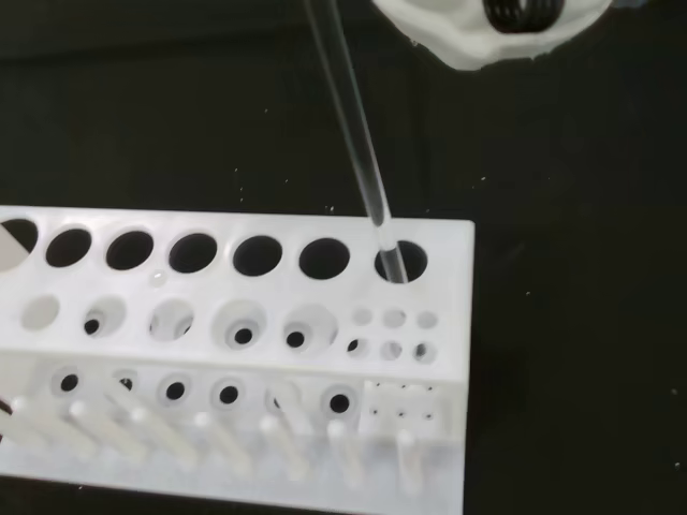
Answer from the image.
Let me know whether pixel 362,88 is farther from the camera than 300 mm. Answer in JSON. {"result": true}
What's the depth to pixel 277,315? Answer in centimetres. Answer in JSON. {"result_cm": 26}
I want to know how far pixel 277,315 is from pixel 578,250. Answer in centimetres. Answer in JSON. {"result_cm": 19}
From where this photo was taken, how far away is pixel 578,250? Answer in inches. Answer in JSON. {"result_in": 14}
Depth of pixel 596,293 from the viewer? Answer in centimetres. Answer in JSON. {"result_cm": 35}
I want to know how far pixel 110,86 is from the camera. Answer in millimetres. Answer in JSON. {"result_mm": 475}
